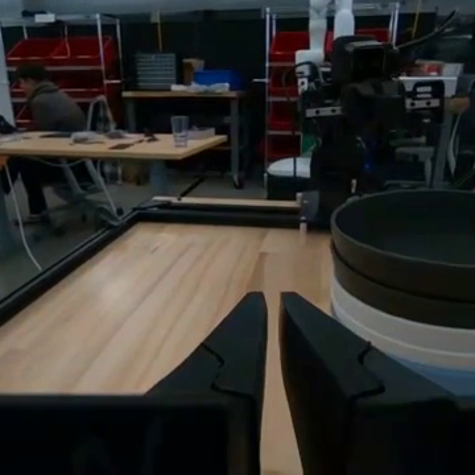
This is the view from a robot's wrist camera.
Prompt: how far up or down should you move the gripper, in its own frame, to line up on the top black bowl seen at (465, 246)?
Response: Down: 63 millimetres.

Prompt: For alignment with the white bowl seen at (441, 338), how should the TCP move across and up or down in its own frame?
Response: Right: 110 millimetres and down: 86 millimetres.

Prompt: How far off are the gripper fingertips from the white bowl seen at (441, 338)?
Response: About 186 millimetres.

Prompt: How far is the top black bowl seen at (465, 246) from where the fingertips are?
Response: About 285 millimetres.

